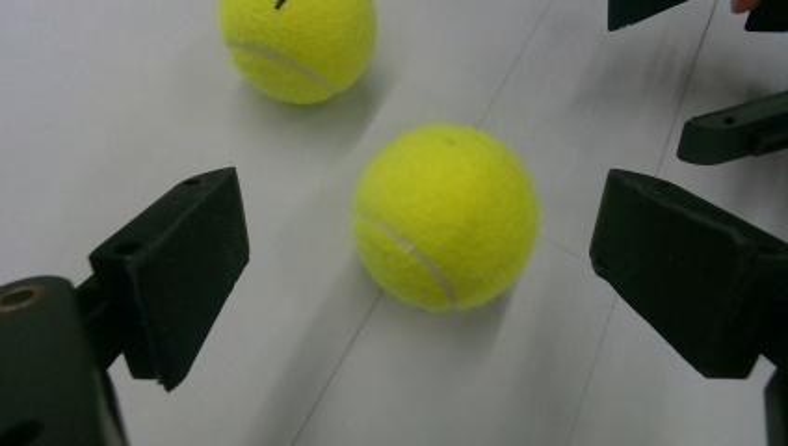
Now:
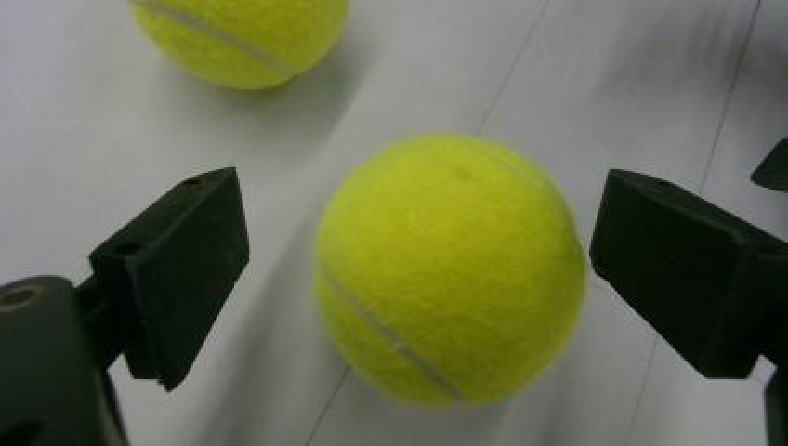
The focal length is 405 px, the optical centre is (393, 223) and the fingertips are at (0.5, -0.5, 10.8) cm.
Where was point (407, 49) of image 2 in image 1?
[419, 75]
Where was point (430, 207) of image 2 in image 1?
[428, 166]
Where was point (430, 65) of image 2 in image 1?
[436, 87]
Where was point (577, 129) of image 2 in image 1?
[553, 133]
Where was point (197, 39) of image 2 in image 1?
[274, 68]
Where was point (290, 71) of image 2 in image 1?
[334, 90]
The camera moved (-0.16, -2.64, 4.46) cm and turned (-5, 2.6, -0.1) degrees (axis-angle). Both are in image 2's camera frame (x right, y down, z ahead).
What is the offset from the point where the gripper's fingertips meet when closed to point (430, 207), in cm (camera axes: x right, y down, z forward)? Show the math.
In image 1: (428, 166)
Lens distortion: small
Without the rotation = (428, 166) rotated by (5, -2.6, 0.1) degrees = (410, 130)
Disparity in y = 130 - 207 = -77 px
Pixels from centre = 130 - 223 = -93 px
Depth = (focal length × move down - pixels from centre × move ahead) / disparity = (405 × (-2.64) - (-93) × 4.46) / (-77) = (-1069.2 - (-414.78)) / (-77) = -654.42 / (-77) = 8.5 cm
Right of the camera = (x - centre x) × depth / focal length = (430 - 393) × 8.5 / 405 = 0.8 cm
Down from the camera = (y - centre y) × depth / focal length = (207 - 223) × 8.5 / 405 = -0.3 cm
Offset = (right, down, depth) - fingertips = (0.8, -0.3, 8.5) - (0.5, -0.5, 10.8) = (0.3, 0.2, -2.3) cm
Between the fingers? yes
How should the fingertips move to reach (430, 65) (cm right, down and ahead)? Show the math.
In image 1: (436, 87)
Lens distortion: small
Without the rotation = (436, 87) rotated by (5, -2.6, 0.1) degrees = (419, 47)
Disparity in y = 47 - 65 = -18 px
Pixels from centre = 47 - 223 = -176 px
Depth = (focal length × move down - pixels from centre × move ahead) / disparity = (405 × (-2.64) - (-176) × 4.46) / (-18) = (-1069.2 - (-784.96)) / (-18) = -284.24 / (-18) = 15.8 cm
Right of the camera = (x - centre x) × depth / focal length = (430 - 393) × 15.8 / 405 = 1.4 cm
Down from the camera = (y - centre y) × depth / focal length = (65 - 223) × 15.8 / 405 = -6.2 cm
Offset = (right, down, depth) - fingertips = (1.4, -6.2, 15.8) - (0.5, -0.5, 10.8) = (0.9, -5.7, 5.0) cm
Between the fingers? no
